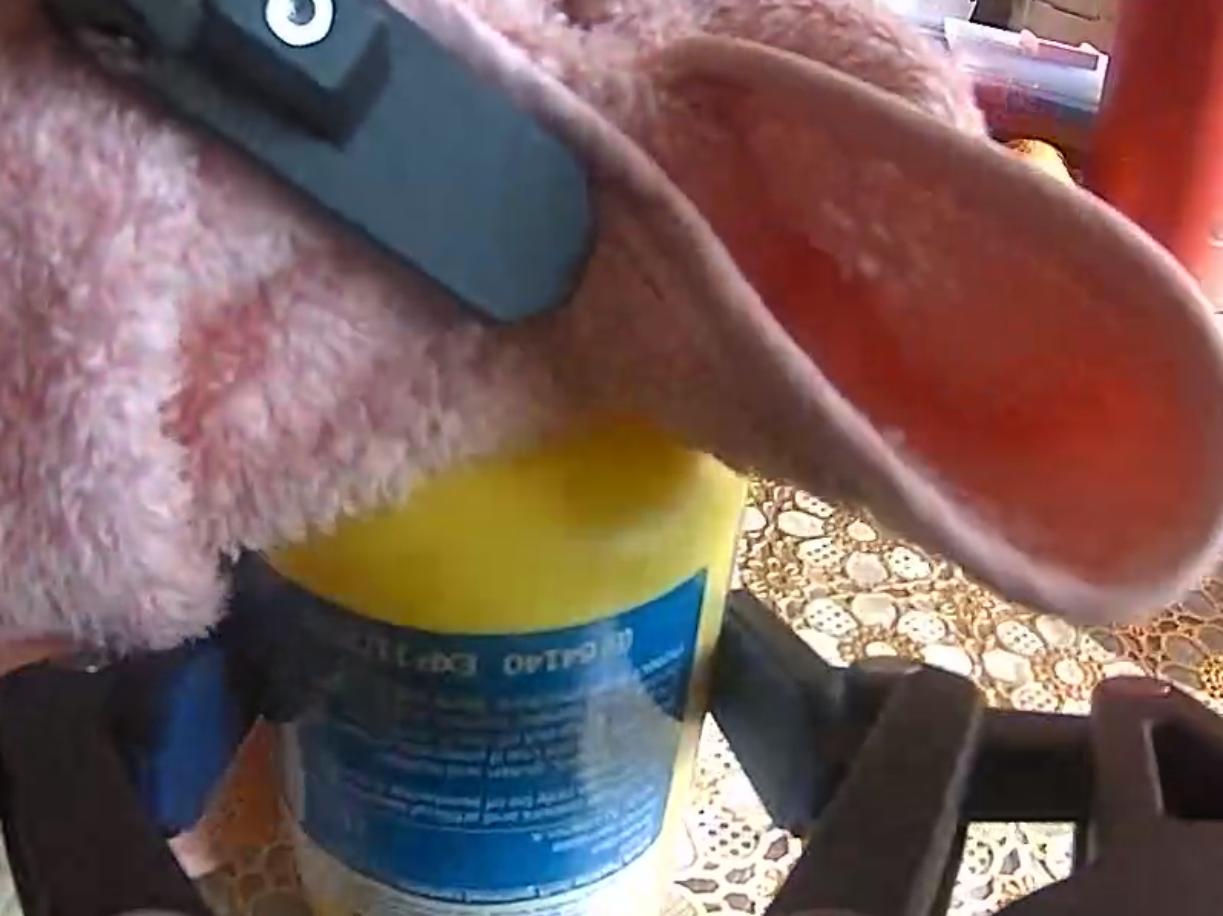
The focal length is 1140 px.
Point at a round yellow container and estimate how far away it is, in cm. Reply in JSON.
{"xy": [494, 749], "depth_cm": 10.8}
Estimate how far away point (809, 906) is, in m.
0.061
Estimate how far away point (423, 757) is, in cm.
10.9
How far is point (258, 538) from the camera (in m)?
0.108
